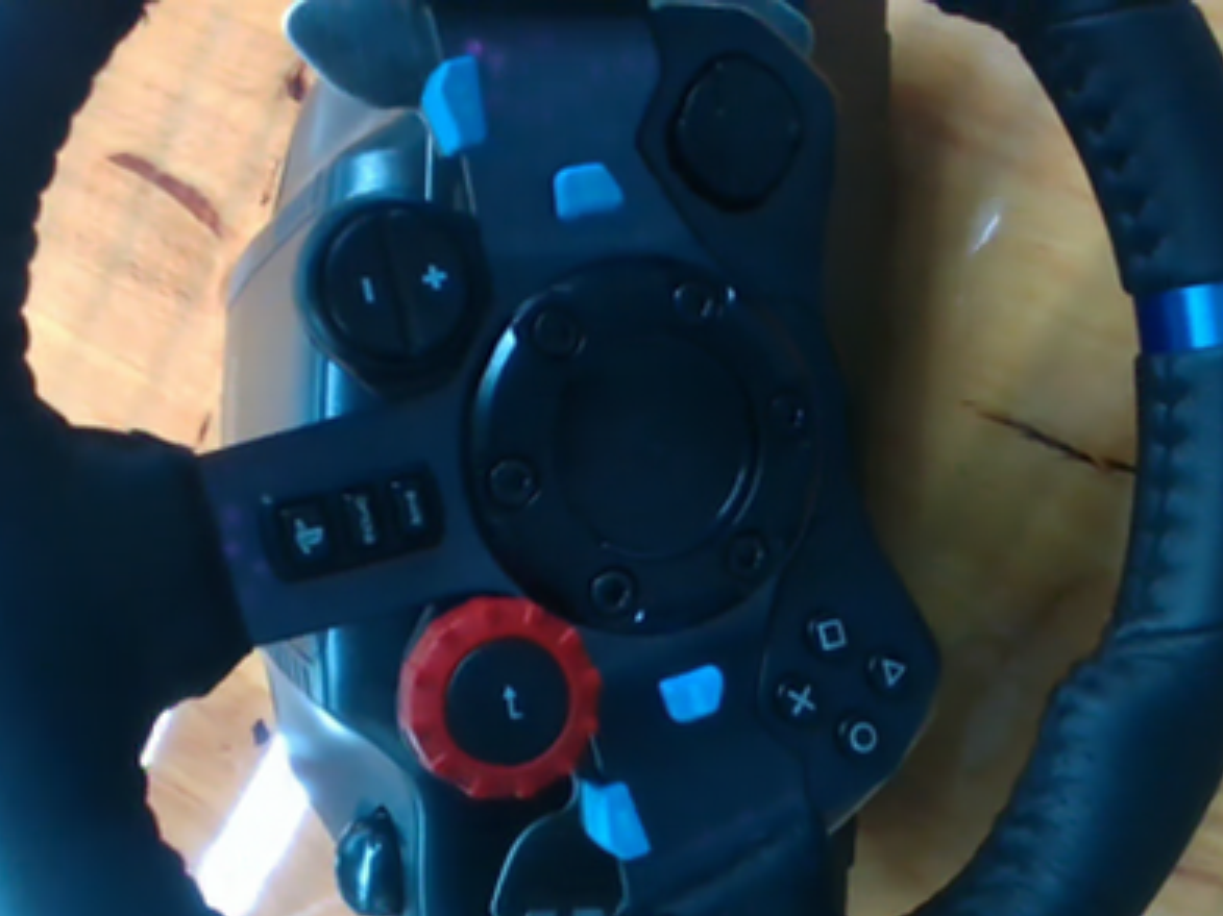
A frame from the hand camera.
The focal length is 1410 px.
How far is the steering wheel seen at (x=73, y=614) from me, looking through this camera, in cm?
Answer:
approximately 21.8 cm
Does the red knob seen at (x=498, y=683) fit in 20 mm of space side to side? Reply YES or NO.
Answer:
NO
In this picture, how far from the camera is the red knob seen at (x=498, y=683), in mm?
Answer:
approximately 246 mm
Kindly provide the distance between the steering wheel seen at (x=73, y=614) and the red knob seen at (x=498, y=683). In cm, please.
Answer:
approximately 7.1 cm
